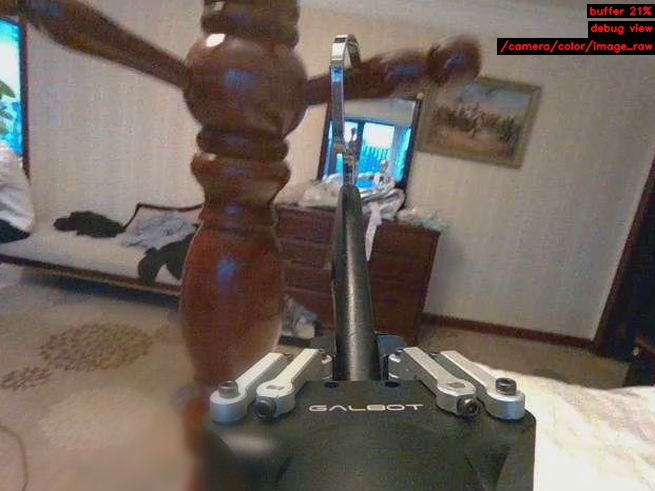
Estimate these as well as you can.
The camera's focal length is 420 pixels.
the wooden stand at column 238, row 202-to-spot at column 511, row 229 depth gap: 3.00 meters.
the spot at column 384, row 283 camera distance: 2.96 meters.
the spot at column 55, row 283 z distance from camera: 3.14 meters.
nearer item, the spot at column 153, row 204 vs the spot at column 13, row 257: The spot at column 13, row 257.
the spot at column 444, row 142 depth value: 3.18 meters.
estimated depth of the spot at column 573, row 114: 3.08 meters.
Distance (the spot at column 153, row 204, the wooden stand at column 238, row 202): 3.43 meters.
